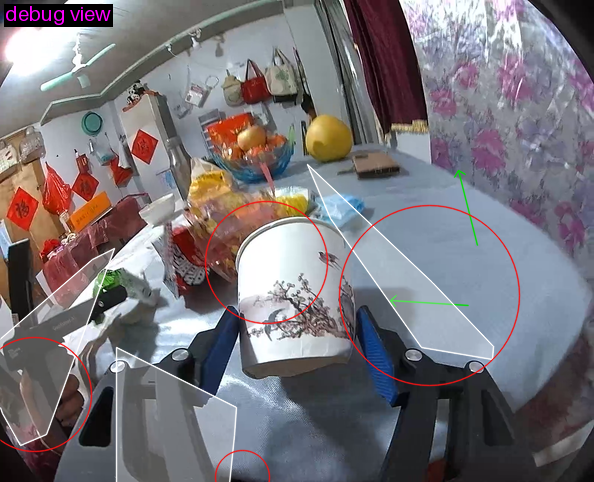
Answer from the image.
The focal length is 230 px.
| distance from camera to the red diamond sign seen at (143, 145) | 1.935 metres |
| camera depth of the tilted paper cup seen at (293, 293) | 0.100 metres |
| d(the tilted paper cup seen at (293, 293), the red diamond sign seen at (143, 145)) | 2.833 metres |
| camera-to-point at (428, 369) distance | 0.062 metres |
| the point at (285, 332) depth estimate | 0.091 metres |
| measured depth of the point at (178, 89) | 1.876 metres |
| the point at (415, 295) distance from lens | 0.152 metres |
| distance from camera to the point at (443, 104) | 0.419 metres |
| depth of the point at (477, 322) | 0.110 metres |
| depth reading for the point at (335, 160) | 0.584 metres |
